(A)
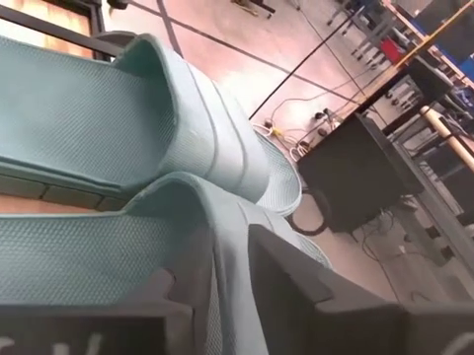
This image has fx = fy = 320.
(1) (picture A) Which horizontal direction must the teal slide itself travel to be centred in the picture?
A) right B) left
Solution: A
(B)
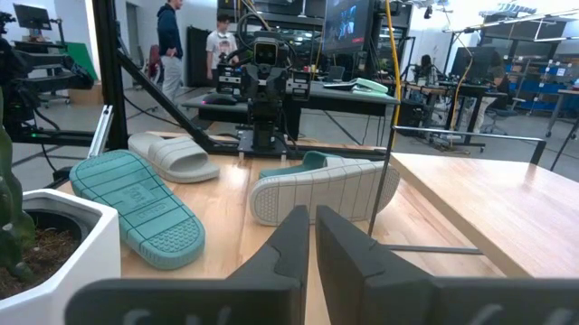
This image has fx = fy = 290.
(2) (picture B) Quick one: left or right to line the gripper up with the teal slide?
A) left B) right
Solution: A
